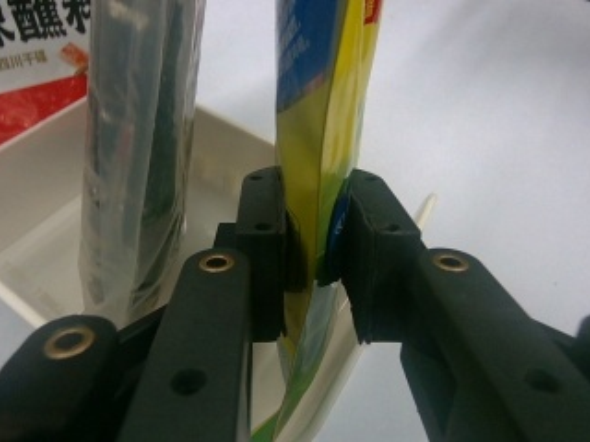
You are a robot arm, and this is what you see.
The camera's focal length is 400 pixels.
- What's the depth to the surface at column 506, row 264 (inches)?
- about 9.8 inches
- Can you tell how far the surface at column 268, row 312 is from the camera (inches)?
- about 3.3 inches
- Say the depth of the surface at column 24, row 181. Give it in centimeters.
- about 20.9 centimeters
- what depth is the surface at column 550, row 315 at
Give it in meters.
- about 0.229 meters
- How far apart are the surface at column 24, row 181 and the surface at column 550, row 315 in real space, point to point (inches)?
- about 11.8 inches
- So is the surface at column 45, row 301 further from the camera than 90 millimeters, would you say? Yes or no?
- yes
